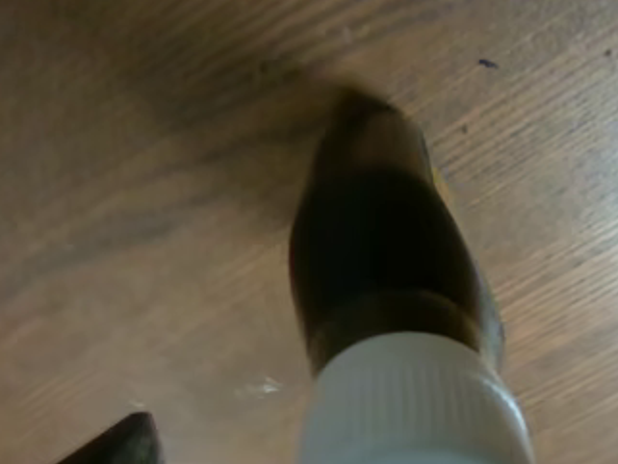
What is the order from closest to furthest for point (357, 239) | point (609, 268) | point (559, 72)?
1. point (357, 239)
2. point (559, 72)
3. point (609, 268)

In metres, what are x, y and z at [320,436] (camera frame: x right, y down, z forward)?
(0.002, 0.023, 0.073)

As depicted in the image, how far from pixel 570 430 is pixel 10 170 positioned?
7.41 inches

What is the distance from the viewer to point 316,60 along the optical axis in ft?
0.527

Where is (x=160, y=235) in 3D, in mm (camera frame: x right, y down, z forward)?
(-42, 1, 184)

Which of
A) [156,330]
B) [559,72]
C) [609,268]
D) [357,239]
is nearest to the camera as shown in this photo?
[357,239]

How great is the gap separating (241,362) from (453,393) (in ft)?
0.449

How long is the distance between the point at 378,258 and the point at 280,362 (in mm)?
109

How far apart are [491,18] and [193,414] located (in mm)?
151

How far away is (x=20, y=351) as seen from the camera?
8.05 inches

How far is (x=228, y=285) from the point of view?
0.189 m

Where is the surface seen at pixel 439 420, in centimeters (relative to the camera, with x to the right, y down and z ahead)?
(1.4, 2.0, 6.7)

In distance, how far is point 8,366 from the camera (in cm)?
20.7

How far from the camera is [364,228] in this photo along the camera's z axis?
0.342ft

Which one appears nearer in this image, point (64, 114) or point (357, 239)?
point (357, 239)

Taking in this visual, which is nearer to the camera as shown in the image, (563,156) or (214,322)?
(563,156)

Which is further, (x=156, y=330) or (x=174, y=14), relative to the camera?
(x=156, y=330)

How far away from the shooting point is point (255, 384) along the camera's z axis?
0.202 m

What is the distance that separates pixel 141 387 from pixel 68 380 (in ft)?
0.075

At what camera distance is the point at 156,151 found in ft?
0.572

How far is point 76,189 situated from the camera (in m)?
0.181

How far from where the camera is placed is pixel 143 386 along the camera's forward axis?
206 mm

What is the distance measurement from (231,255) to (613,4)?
0.123 metres
